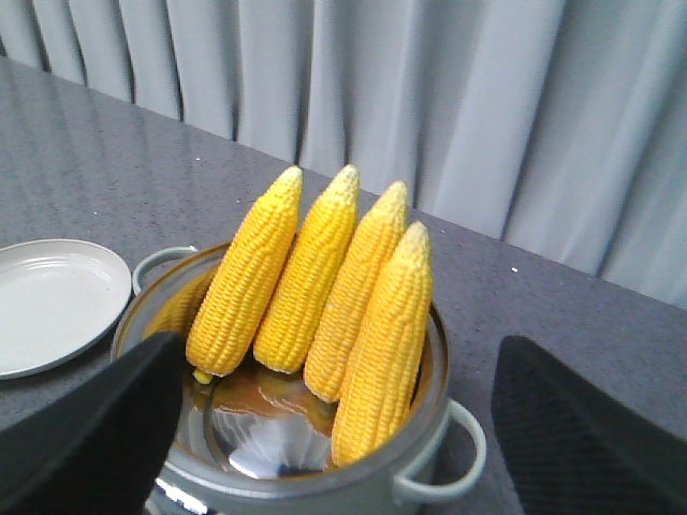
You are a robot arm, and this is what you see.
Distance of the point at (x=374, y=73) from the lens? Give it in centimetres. 72.2 centimetres
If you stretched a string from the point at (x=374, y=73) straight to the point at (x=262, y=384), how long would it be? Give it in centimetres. 45.9 centimetres
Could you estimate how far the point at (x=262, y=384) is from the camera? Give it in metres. 0.444 metres
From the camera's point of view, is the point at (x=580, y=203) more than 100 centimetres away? no
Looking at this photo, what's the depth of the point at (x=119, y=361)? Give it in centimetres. 9.9 centimetres
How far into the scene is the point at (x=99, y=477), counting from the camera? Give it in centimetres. 7.9 centimetres
